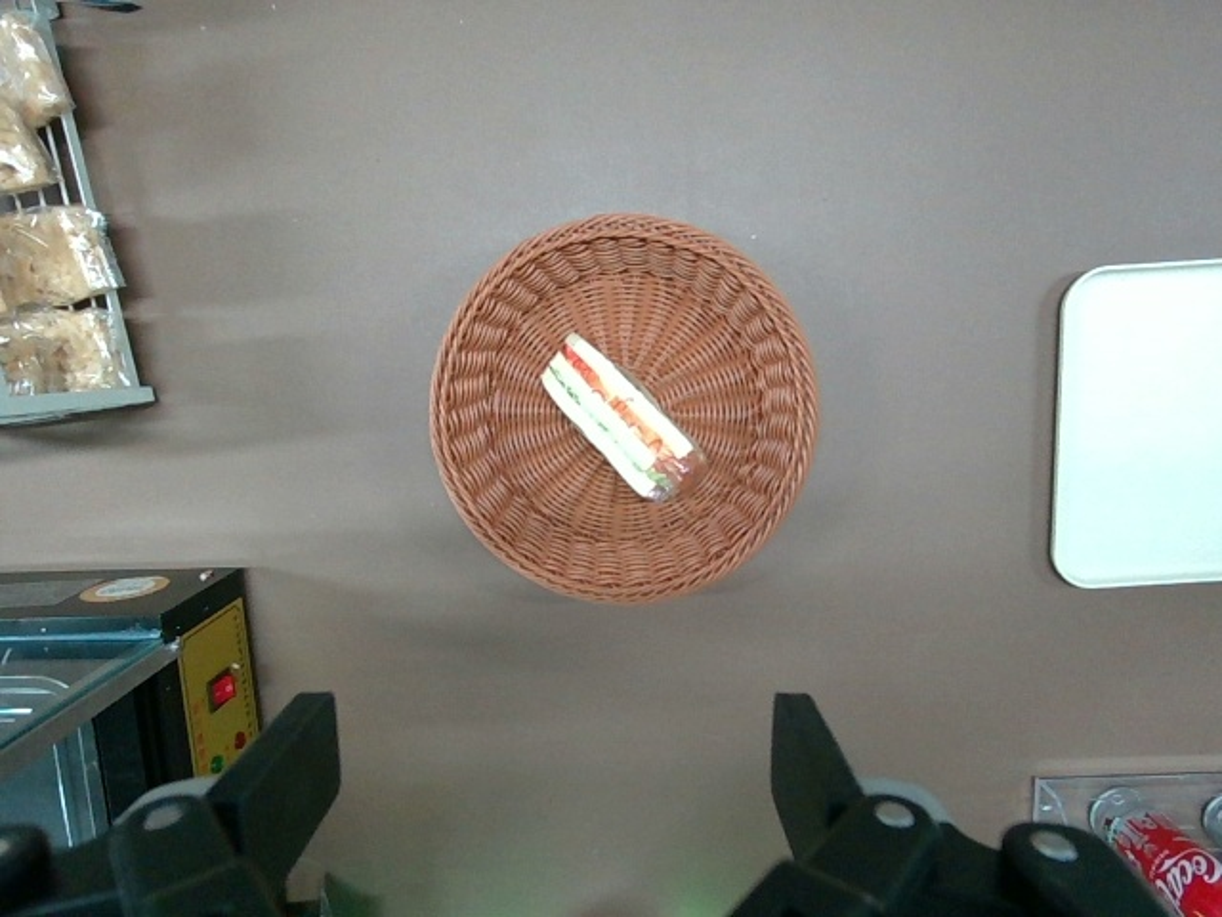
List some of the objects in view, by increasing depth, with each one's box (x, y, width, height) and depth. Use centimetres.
1. black yellow toaster oven: [0, 567, 260, 279]; 47.3 cm
2. packaged bread: [540, 334, 166, 168]; 51.9 cm
3. packaged bread: [0, 204, 122, 105]; 56.5 cm
4. packaged bread: [0, 308, 132, 87]; 56.7 cm
5. gray wire rack: [0, 0, 155, 426]; 57.7 cm
6. brown wicker basket: [430, 214, 387, 390]; 58.5 cm
7. red soda can: [1090, 787, 132, 130]; 59.0 cm
8. white tray: [1052, 260, 170, 328]; 60.8 cm

